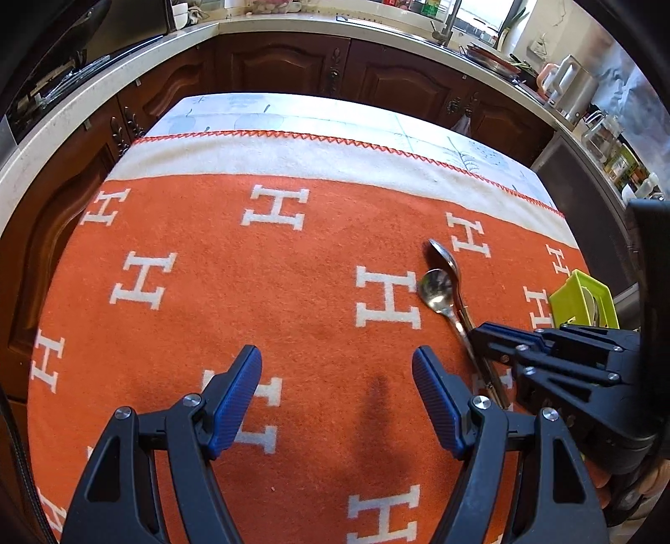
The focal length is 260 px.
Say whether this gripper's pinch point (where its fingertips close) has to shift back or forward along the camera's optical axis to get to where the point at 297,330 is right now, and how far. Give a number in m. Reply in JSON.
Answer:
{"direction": "forward", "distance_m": 0.020}

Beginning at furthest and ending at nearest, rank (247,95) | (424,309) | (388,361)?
(247,95) > (424,309) > (388,361)

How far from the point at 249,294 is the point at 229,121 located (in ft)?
0.758

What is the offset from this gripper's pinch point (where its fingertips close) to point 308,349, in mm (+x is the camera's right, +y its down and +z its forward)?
(-14, 3, 16)

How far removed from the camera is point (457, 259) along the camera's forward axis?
0.656ft

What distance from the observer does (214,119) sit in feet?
0.804

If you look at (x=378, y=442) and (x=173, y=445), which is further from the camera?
(x=378, y=442)

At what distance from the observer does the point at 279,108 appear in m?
0.276

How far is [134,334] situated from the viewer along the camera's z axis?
127 millimetres

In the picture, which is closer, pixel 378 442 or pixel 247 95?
pixel 378 442

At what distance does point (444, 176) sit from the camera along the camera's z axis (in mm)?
254

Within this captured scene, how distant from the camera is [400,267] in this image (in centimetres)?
18.5

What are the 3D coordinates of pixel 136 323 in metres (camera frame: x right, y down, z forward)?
(-0.128, 0.026, 0.130)

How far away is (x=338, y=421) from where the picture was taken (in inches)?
5.13

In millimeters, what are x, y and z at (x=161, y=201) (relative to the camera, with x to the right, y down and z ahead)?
(-146, -70, 175)

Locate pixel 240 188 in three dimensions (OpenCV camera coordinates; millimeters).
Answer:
(-77, -80, 194)

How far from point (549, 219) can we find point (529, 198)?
1.90 inches

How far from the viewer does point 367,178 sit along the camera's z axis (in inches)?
8.85

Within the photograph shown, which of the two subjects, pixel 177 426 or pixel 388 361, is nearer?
pixel 177 426

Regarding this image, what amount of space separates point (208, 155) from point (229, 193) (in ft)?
0.213

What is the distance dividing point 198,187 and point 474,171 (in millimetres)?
329

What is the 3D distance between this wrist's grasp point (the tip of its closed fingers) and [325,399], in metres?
0.031

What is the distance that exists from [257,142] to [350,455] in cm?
27.7

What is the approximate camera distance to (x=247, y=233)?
175mm

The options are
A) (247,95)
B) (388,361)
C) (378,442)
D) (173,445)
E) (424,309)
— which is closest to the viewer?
(173,445)

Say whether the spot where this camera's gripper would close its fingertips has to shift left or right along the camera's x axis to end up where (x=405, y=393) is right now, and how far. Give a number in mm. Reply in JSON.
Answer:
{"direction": "right", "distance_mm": 44}

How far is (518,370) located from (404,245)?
12.6 cm
